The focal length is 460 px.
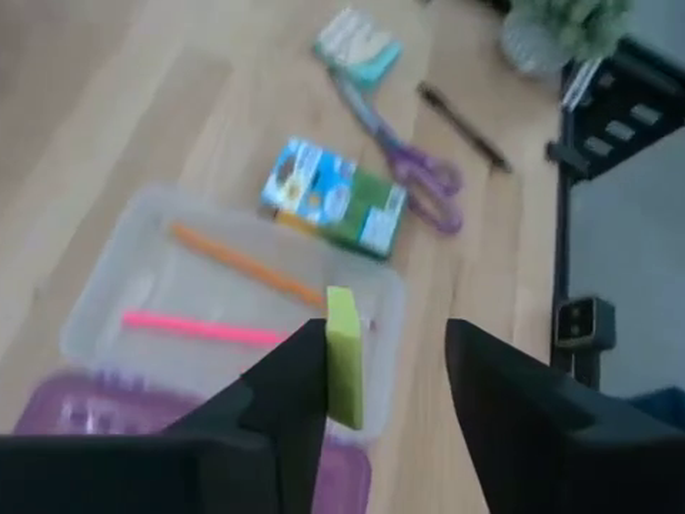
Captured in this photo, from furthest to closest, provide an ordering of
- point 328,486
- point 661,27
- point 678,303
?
point 661,27 → point 678,303 → point 328,486

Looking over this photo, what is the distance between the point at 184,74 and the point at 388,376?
12.35 inches

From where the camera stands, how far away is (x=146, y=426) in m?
0.30

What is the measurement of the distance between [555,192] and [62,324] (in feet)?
1.62

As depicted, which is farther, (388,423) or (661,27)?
(661,27)

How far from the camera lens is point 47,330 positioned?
0.30 m

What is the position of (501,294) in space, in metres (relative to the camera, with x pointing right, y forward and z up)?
(0.153, 0.442, -0.036)

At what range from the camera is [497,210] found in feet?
1.57

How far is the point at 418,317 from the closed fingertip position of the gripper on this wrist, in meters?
0.30

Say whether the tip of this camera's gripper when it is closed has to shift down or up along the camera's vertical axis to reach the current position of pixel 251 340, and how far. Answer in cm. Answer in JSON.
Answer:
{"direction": "down", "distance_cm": 4.1}

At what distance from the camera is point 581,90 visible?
23.12 inches

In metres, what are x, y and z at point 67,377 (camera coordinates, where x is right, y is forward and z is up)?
(-0.166, 0.278, -0.073)

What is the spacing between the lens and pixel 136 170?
365 millimetres

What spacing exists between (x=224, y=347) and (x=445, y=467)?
19.7 centimetres

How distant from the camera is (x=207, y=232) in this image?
0.36 metres

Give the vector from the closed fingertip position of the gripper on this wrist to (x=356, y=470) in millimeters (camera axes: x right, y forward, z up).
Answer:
(-2, 193, -121)

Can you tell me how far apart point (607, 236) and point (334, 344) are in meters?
1.95

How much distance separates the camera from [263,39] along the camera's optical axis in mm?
459

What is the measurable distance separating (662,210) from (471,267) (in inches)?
76.08

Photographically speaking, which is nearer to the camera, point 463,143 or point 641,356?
point 463,143

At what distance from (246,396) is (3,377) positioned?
299 mm

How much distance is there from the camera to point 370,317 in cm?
38.2

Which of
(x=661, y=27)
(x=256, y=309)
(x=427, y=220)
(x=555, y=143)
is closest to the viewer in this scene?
(x=256, y=309)

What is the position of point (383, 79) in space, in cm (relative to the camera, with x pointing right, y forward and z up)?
(4.4, 49.4, 18.9)

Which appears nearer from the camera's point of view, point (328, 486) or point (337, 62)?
point (328, 486)

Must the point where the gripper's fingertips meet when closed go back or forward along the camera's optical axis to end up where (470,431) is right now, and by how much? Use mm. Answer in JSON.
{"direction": "back", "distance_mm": 19}

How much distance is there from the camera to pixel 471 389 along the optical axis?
0.289 feet
